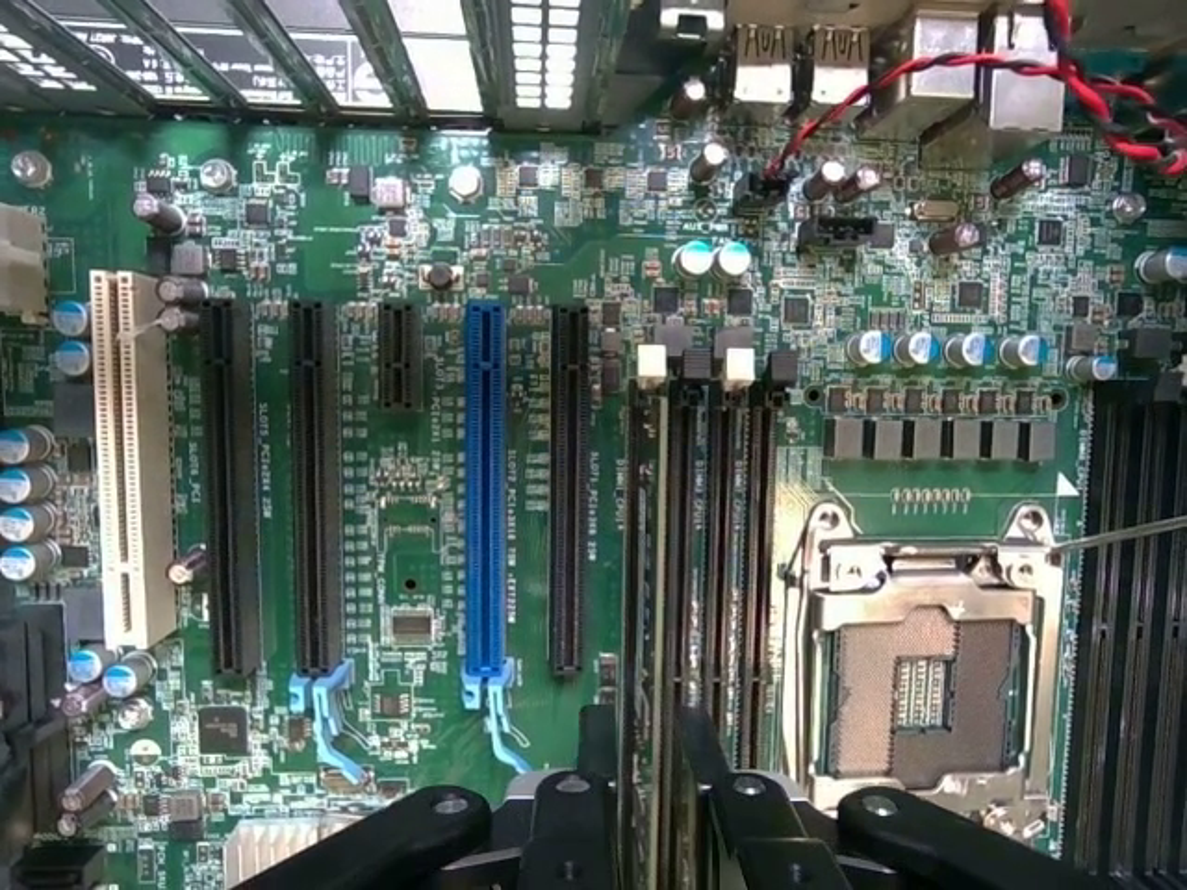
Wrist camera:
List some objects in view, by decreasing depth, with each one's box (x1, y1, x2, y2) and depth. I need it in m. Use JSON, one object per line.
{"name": "cylindrical capacitor", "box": [1065, 356, 1118, 384], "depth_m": 0.191}
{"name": "cylindrical capacitor", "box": [1135, 247, 1187, 284], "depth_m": 0.187}
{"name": "cylindrical capacitor", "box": [998, 334, 1044, 371], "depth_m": 0.184}
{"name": "cylindrical capacitor", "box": [944, 332, 987, 369], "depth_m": 0.184}
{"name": "cylindrical capacitor", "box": [59, 760, 117, 814], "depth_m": 0.182}
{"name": "black PCIe slot", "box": [289, 302, 343, 677], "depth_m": 0.179}
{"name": "cylindrical capacitor", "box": [927, 222, 981, 256], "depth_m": 0.179}
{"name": "cylindrical capacitor", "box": [990, 158, 1046, 200], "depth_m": 0.177}
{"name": "cylindrical capacitor", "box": [102, 651, 156, 699], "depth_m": 0.176}
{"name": "black RAM slot", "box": [549, 306, 590, 677], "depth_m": 0.175}
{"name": "black PCIe slot", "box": [200, 300, 262, 677], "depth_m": 0.174}
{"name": "cylindrical capacitor", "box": [835, 165, 881, 204], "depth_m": 0.174}
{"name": "cylindrical capacitor", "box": [690, 141, 729, 184], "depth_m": 0.172}
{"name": "cylindrical capacitor", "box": [132, 193, 185, 235], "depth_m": 0.169}
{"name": "cylindrical capacitor", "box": [50, 300, 91, 337], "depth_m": 0.168}
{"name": "white PCI slot", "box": [91, 271, 178, 647], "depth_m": 0.165}

